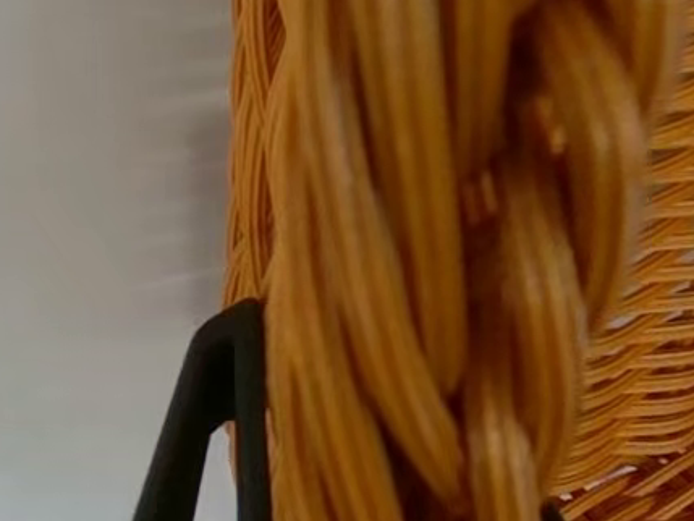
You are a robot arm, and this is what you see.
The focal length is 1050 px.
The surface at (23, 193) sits 15.8 centimeters from the camera.
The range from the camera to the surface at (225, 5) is 15.9 centimeters.
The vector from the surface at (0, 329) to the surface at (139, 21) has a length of 5.5 centimeters.
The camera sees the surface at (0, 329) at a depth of 16.8 centimeters.
